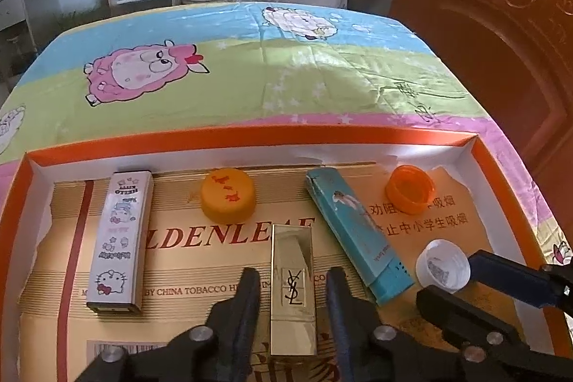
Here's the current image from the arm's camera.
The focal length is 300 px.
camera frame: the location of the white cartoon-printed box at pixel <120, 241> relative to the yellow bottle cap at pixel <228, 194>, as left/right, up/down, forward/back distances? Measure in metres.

0.047 to the left, then 0.022 down, then 0.028 back

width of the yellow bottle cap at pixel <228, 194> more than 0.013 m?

yes

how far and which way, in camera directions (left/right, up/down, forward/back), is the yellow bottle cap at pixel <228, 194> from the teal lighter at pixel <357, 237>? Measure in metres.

0.063 to the left, then 0.021 up, then 0.006 forward

